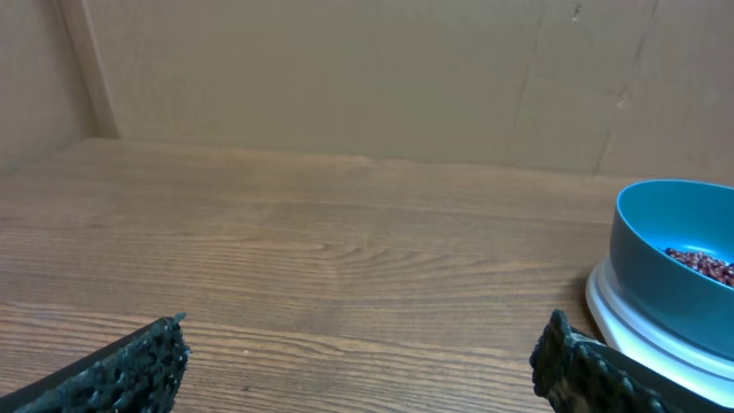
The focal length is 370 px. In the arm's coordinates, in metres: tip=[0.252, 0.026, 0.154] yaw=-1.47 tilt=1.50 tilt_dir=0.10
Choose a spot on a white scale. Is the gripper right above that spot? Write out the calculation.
White scale: at (671, 356)
Going straight down, the gripper lands: below the picture
Gap right in the picture ≈ 0.223 m
Gap up in the picture ≈ 0.108 m
Picture right, in the arm's axes = (cos(yaw), sin(yaw)) = (cos(-1.47), sin(-1.47)) = (0.101, -0.995)
Picture up, in the arm's axes = (-sin(yaw), cos(yaw)) = (0.995, 0.101)
Move = gap right · picture right + gap up · picture up = 0.223 · (0.101, -0.995) + 0.108 · (0.995, 0.101) = (0.130, -0.211) m
Target = tip + move = (0.252, 0.026) + (0.130, -0.211) = (0.382, -0.185) m
Length of the move = √(0.130² + (-0.211)²) = 0.248 m
Lined up (within 0.02 m)? 0.248 ≥ 0.02, so no
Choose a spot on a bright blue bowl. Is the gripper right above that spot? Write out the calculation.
Bright blue bowl: at (673, 212)
Going straight down, the gripper lands: below the picture
Gap right in the picture ≈ 0.284 m
Gap up in the picture ≈ 0.225 m
Picture right, in the arm's axes = (cos(yaw), sin(yaw)) = (cos(-1.47), sin(-1.47)) = (0.101, -0.995)
Picture up, in the arm's axes = (-sin(yaw), cos(yaw)) = (0.995, 0.101)
Move = gap right · picture right + gap up · picture up = 0.284 · (0.101, -0.995) + 0.225 · (0.995, 0.101) = (0.253, -0.260) m
Target = tip + move = (0.252, 0.026) + (0.253, -0.260) = (0.505, -0.234) m
Length of the move = √(0.253² + (-0.260)²) = 0.363 m
Lined up (within 0.02 m)? 0.363 ≥ 0.02, so no
